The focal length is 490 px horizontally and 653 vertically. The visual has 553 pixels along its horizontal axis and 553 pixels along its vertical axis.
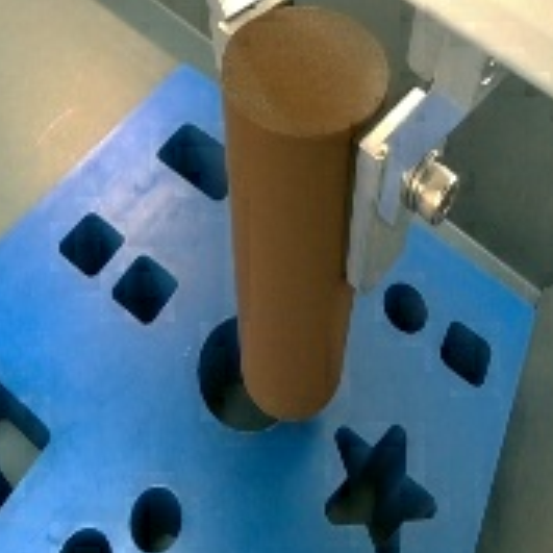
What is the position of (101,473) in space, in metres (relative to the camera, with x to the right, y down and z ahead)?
(-0.067, 0.056, 0.185)

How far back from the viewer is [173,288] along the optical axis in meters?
0.234

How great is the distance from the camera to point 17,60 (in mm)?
361

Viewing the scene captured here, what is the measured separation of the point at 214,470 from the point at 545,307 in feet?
0.755

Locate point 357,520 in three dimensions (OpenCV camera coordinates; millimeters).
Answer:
(40, 90, 237)

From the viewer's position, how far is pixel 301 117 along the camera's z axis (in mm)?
105

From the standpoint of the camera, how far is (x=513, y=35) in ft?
0.239

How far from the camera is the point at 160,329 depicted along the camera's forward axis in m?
0.217

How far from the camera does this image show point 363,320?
0.232 metres

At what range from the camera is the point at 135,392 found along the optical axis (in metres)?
0.202

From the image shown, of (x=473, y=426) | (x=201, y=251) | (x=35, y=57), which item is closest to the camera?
(x=473, y=426)

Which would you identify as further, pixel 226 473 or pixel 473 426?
pixel 473 426

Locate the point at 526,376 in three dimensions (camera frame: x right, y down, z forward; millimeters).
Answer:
(146, 44, 278)

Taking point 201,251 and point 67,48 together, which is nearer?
point 201,251

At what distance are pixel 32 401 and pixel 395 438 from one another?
152 millimetres

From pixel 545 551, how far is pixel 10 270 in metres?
0.255

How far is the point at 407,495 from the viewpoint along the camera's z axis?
0.671 feet

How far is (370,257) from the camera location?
0.125m

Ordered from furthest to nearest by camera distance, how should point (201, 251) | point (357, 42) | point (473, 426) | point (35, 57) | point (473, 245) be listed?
point (35, 57)
point (473, 245)
point (201, 251)
point (473, 426)
point (357, 42)

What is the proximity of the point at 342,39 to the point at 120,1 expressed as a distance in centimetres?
34.7

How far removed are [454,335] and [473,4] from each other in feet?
0.615

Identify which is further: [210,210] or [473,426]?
[210,210]

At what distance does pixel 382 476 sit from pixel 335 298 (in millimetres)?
117
